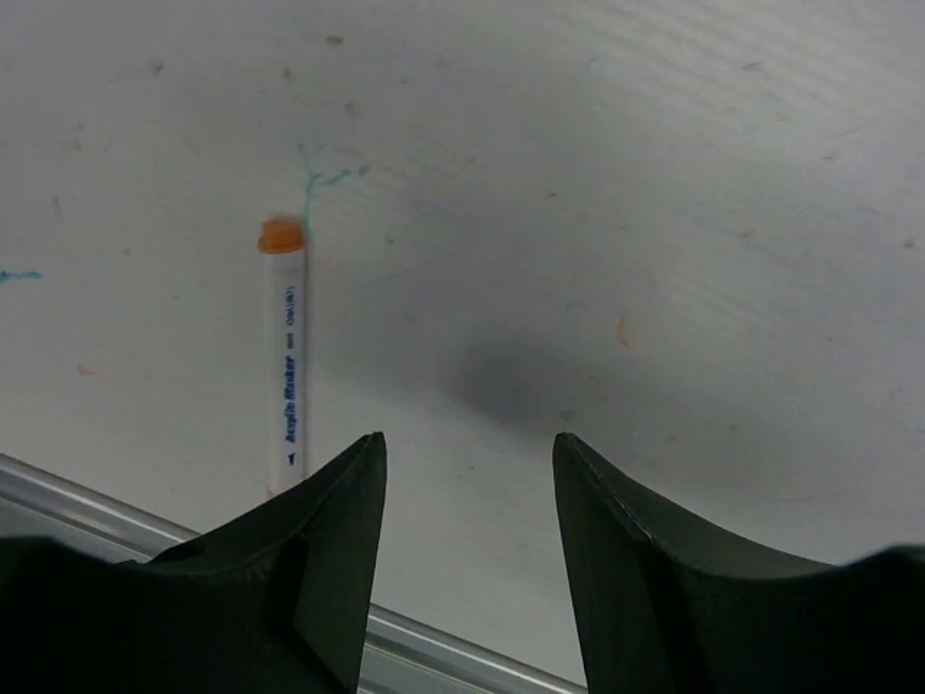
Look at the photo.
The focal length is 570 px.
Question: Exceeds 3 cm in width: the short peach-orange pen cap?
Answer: no

